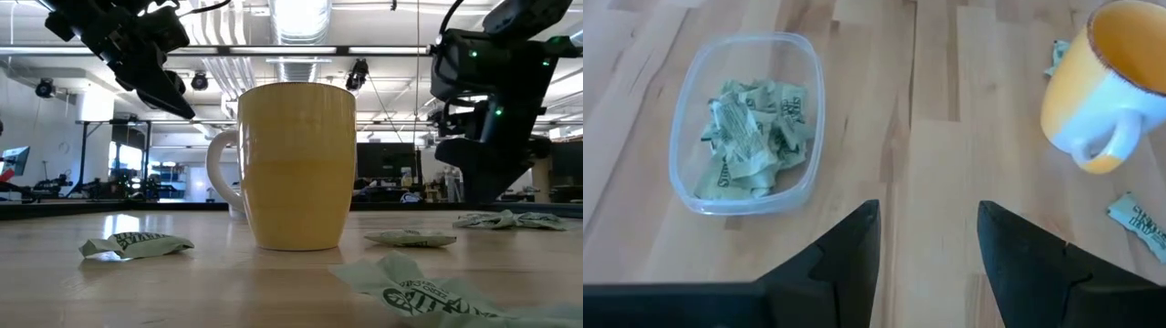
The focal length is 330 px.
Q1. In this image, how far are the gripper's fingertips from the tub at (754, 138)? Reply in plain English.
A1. About 164 mm.

